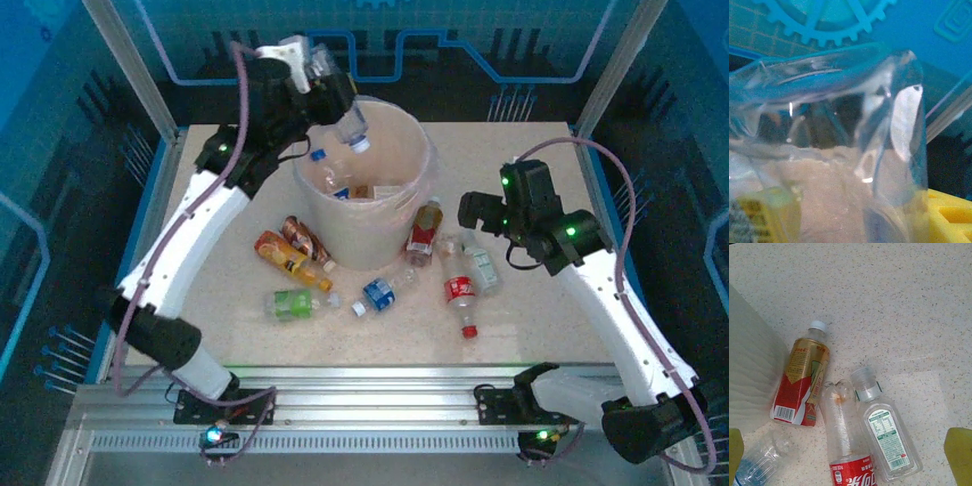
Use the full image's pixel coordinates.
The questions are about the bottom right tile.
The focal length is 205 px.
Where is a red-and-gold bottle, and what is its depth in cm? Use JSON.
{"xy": [800, 386], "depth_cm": 30.6}
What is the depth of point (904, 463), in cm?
25.9
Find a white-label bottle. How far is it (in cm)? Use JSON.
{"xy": [883, 431], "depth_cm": 27.6}
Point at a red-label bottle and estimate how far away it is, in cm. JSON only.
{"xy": [838, 415], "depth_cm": 30.6}
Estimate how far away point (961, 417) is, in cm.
31.5
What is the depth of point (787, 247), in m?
0.490
